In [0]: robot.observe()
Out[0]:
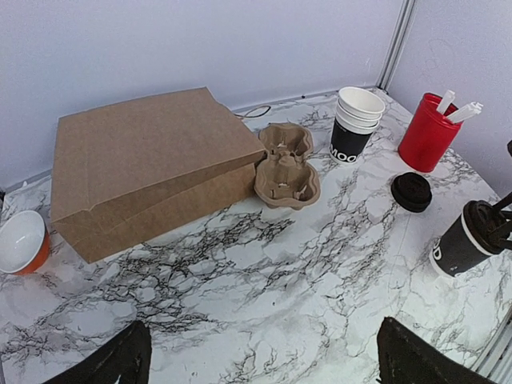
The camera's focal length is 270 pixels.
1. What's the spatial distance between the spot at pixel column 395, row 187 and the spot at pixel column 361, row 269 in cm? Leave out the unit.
19.5
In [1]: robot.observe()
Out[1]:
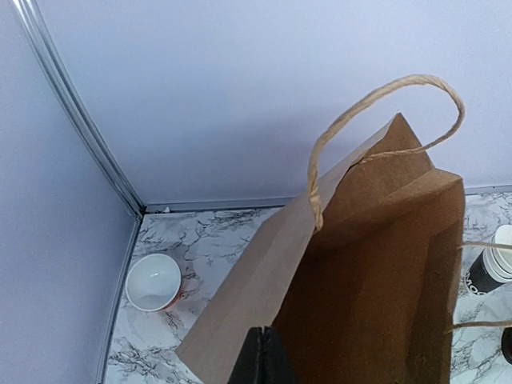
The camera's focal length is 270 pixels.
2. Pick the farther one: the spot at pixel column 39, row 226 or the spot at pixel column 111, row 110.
spot at pixel column 111, row 110
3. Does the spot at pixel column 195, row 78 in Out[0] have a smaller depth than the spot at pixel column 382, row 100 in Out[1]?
No.
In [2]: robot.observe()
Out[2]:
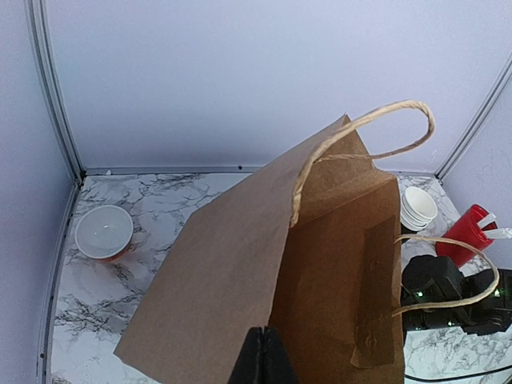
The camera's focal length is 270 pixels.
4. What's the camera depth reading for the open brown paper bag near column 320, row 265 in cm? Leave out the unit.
26.4
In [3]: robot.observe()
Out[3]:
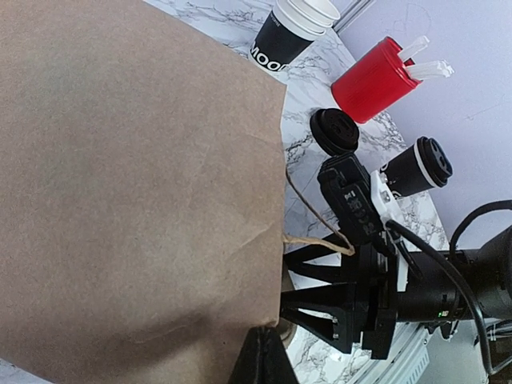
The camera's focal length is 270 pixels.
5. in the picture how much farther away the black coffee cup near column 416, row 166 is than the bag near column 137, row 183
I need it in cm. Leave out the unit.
26.4
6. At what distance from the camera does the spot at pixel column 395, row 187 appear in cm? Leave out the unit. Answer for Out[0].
49.0
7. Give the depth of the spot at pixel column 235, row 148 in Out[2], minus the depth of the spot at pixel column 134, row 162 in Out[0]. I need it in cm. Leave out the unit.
31.5
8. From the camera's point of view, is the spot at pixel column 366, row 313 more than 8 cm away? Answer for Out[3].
Yes.
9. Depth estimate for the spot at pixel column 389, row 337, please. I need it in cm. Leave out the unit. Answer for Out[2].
17.2
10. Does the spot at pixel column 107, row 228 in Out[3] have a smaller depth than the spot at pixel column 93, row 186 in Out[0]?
Yes.
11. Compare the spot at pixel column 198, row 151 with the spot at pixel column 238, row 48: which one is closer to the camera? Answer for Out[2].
spot at pixel column 238, row 48
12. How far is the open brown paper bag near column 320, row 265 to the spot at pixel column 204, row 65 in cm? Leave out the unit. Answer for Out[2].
43.1
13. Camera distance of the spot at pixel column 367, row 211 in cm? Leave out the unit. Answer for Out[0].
46.5
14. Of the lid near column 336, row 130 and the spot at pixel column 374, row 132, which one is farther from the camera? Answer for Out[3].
spot at pixel column 374, row 132
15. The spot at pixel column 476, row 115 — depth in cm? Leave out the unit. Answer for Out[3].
48.8
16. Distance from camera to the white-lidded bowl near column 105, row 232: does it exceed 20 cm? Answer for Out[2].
Yes.
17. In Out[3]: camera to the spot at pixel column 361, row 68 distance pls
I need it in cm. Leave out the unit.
42.9
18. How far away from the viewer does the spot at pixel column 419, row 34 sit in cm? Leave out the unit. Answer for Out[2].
47.5
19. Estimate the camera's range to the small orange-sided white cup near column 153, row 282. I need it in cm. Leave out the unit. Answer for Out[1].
49.2
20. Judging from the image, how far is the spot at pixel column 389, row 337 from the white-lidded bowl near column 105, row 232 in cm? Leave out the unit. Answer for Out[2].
50.3
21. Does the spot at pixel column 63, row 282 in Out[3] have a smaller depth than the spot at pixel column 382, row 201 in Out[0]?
Yes.
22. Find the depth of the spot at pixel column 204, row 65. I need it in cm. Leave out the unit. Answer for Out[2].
48.5
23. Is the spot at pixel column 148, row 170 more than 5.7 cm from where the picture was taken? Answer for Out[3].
Yes.
